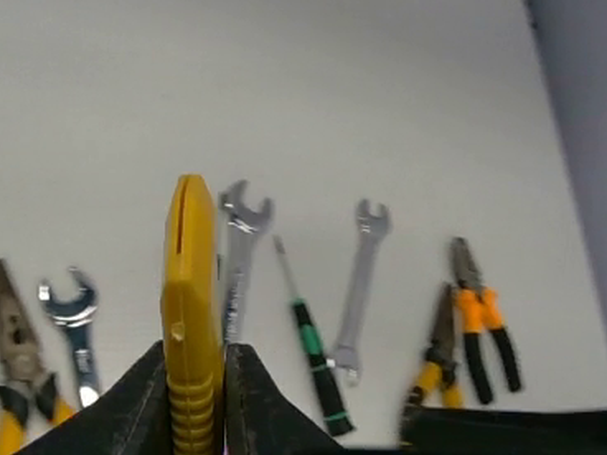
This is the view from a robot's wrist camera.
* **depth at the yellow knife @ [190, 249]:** 10cm.
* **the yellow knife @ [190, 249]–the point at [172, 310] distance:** 1cm.
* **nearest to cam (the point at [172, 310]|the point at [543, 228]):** The point at [172, 310].
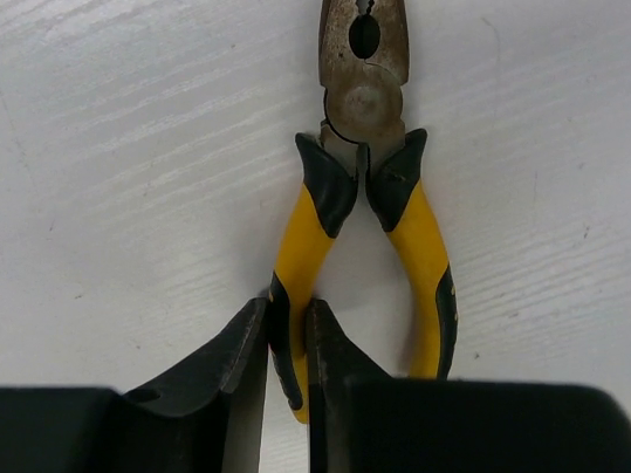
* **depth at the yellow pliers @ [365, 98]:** 11cm.
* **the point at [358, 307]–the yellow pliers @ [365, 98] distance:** 7cm.
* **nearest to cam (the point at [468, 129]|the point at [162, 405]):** The point at [162, 405].
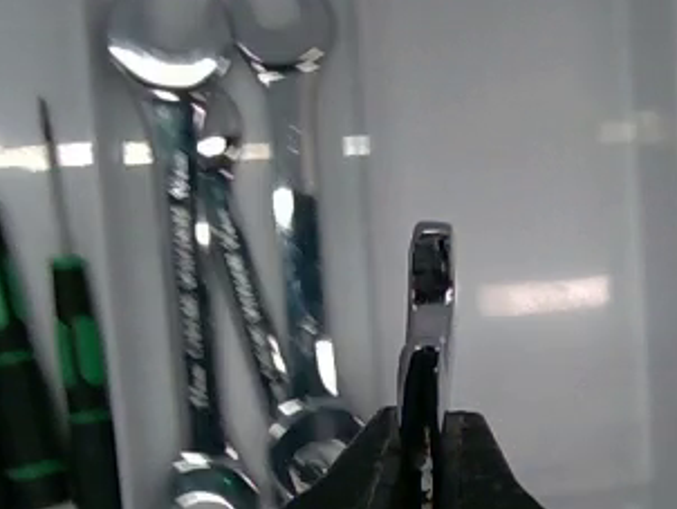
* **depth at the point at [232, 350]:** 29cm.
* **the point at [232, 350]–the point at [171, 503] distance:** 5cm.
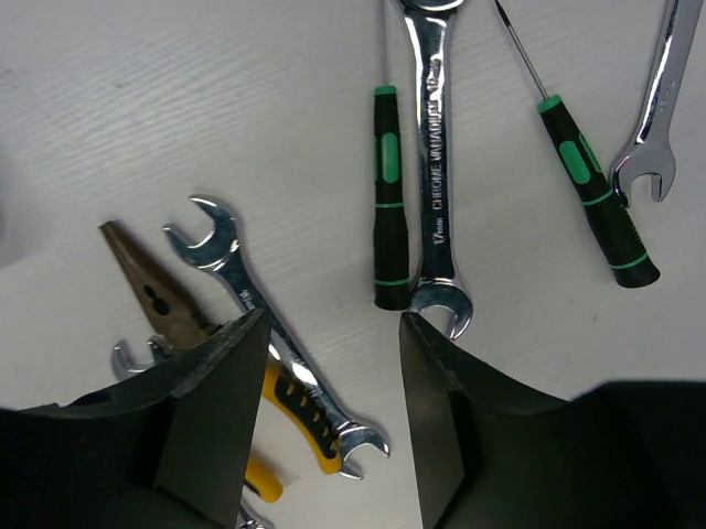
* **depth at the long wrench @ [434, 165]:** 19cm.
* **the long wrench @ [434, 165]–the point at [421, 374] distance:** 11cm.
